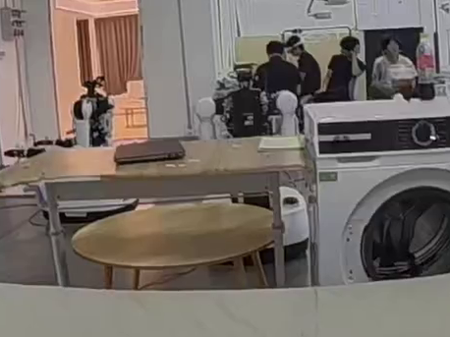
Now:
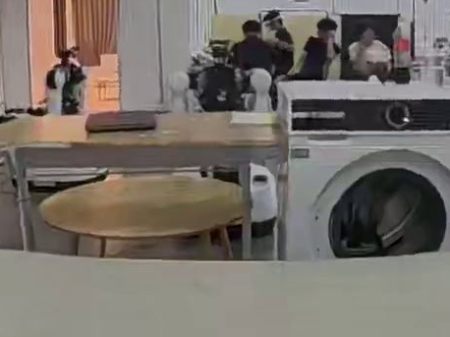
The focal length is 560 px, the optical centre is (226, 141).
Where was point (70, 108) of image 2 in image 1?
[98, 138]
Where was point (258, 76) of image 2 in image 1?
[284, 98]
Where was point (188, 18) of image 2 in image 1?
[211, 42]
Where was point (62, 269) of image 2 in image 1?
[96, 304]
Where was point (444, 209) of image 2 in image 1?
out of view
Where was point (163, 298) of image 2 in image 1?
[198, 329]
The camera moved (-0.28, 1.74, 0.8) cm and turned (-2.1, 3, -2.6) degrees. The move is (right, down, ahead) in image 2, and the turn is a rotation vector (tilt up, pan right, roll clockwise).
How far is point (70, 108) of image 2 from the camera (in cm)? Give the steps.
Match in image 1: (98, 138)
Lens distortion: small
Without the rotation = (98, 138) rotated by (2.1, -3, 2.6) degrees = (67, 111)
Disparity in x = 67 - 70 = -3 px, too small to triangulate
Depth by eye: about 363.0 cm
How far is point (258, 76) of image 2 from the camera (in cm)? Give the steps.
Match in image 1: (284, 98)
Lens distortion: small
Without the rotation = (284, 98) rotated by (2.1, -3, 2.6) degrees = (257, 80)
Disparity in y = 80 - 76 = 4 px, too small to triangulate
Depth by eye: about 293.4 cm
